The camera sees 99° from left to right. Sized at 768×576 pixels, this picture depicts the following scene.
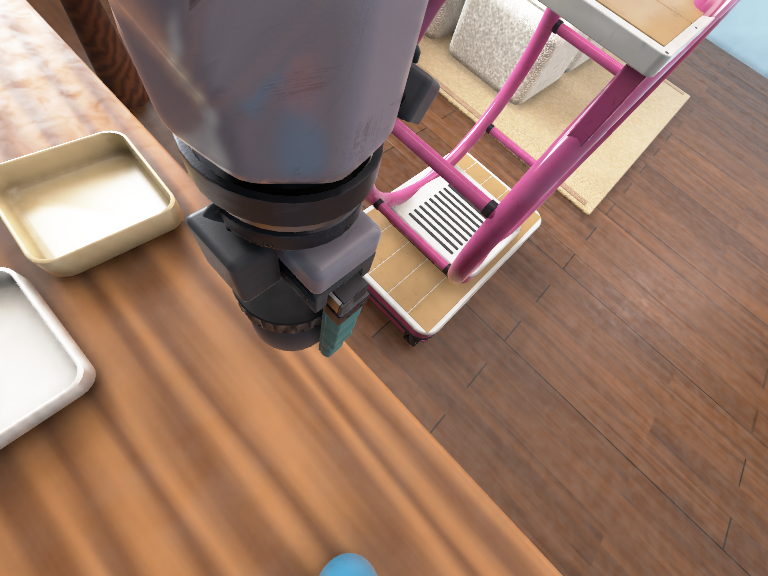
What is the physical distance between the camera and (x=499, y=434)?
1.147 metres

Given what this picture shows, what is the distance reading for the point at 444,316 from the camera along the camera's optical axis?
3.558ft

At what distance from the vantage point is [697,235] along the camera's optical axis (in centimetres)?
185.3

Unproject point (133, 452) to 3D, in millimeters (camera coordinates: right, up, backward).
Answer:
(-223, -146, -292)

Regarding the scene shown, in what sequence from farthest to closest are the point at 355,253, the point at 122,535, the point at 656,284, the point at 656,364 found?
the point at 656,284 > the point at 656,364 > the point at 122,535 > the point at 355,253

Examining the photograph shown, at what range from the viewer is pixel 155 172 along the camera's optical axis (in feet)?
1.237

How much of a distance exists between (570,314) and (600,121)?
116.2 cm

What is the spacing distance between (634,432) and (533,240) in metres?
0.878

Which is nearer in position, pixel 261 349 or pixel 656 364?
pixel 261 349

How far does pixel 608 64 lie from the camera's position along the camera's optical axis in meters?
0.936

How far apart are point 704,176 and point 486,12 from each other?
1745mm

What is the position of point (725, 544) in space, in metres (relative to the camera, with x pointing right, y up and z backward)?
(1.197, -0.899, -1.149)

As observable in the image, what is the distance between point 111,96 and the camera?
0.452 metres

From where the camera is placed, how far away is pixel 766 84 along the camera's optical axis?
3.007 m

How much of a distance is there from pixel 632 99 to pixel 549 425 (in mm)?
1096

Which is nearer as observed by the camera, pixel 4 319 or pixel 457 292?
pixel 4 319

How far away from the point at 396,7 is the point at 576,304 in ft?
5.396

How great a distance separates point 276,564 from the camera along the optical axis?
0.918 ft

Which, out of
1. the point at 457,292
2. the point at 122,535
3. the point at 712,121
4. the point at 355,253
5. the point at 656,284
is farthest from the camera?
the point at 712,121

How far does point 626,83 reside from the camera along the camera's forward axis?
16.08 inches

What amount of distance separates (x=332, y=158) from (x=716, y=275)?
2432mm

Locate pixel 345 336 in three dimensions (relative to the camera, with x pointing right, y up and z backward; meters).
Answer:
(-0.027, -0.033, -0.226)
